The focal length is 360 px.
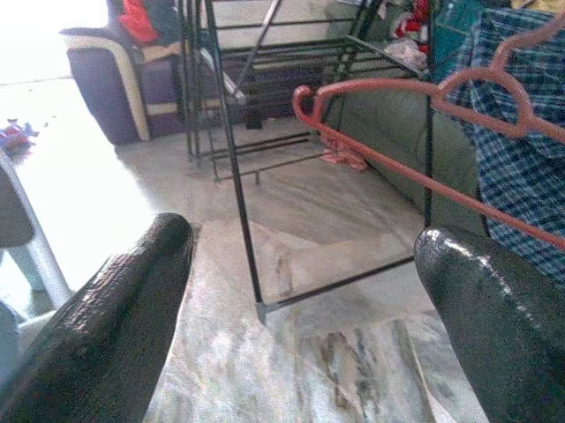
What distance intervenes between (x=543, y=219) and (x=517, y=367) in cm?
53.8

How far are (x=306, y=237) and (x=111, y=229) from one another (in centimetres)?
61.6

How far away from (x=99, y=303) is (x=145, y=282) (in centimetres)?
1.0

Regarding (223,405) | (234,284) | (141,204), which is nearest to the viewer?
(223,405)

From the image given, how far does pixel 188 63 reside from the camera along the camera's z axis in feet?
3.446

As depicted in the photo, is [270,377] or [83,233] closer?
[270,377]

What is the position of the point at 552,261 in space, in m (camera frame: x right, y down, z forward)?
(0.385, 0.070, 0.520)

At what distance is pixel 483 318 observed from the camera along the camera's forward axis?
0.239 ft

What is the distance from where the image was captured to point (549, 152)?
45.0cm

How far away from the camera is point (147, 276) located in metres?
0.072

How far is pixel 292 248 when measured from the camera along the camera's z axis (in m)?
1.099

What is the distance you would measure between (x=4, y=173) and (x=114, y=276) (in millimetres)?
378

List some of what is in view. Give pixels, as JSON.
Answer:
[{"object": "hanger", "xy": [459, 89]}]

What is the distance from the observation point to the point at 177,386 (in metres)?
0.782

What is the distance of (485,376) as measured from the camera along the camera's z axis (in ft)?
0.236

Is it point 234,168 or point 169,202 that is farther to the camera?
point 169,202

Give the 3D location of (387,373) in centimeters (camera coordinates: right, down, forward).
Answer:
(23.2, 36.9, 82.4)

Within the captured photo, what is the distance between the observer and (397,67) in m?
0.954
